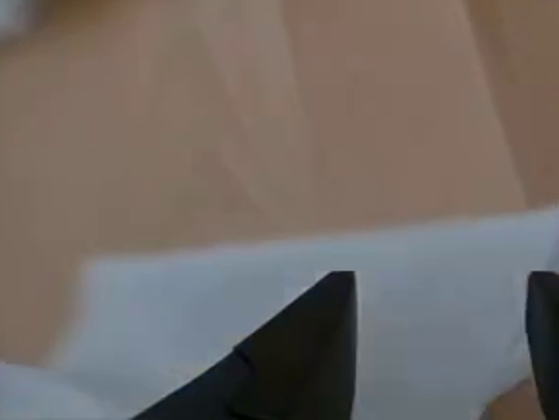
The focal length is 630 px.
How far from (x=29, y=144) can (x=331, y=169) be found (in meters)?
0.073

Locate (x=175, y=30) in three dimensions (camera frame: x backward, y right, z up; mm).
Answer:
(-162, -26, 45)

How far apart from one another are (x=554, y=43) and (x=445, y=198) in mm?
47

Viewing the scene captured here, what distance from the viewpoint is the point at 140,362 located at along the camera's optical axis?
13.8cm

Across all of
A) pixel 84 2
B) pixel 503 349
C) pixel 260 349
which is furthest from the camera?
pixel 84 2

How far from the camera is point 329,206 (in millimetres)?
140

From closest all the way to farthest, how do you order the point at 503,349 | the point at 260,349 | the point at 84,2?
1. the point at 260,349
2. the point at 503,349
3. the point at 84,2

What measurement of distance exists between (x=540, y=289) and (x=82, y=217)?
10.3cm

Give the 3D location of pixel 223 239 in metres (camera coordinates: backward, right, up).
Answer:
(-0.143, -0.012, -0.006)

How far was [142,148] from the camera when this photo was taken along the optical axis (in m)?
0.154

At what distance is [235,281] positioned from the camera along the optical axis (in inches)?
5.50

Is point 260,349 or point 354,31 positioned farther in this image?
point 354,31

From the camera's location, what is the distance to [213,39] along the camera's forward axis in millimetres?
159

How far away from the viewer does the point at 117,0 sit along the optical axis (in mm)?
168

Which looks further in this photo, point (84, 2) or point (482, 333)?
point (84, 2)

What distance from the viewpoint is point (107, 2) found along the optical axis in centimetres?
16.9

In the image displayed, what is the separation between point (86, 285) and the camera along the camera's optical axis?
146 mm

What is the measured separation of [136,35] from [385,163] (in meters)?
0.072

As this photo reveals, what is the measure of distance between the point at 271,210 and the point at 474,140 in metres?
0.049

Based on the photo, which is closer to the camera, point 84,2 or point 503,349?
point 503,349

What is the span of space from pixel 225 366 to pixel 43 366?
0.274 ft

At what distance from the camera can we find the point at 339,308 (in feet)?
0.287

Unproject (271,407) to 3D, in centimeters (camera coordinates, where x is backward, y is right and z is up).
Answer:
(-6.3, -0.1, -1.9)
